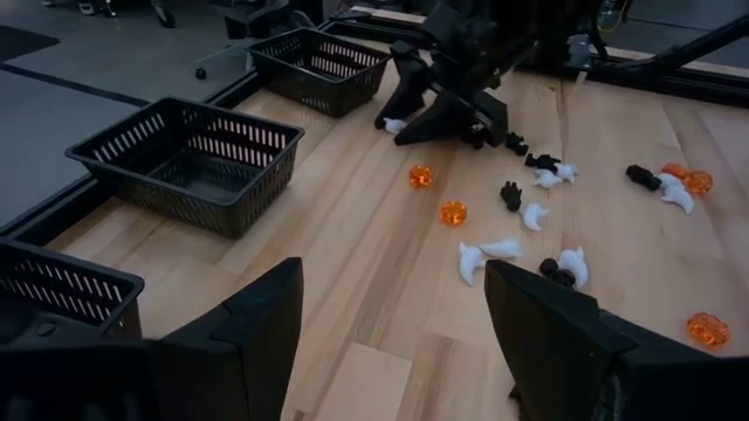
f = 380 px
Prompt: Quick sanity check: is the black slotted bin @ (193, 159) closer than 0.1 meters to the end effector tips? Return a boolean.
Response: False

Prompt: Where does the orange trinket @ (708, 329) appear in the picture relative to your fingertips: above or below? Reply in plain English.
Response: The orange trinket @ (708, 329) appears below the fingertips in the picture.

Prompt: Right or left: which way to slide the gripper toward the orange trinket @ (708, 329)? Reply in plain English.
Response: The answer is right.

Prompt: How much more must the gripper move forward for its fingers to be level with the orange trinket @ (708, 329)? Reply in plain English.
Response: That'd be 0.122 meters.

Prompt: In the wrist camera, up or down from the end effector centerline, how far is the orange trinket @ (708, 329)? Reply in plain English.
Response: Looks like 0.109 meters down.

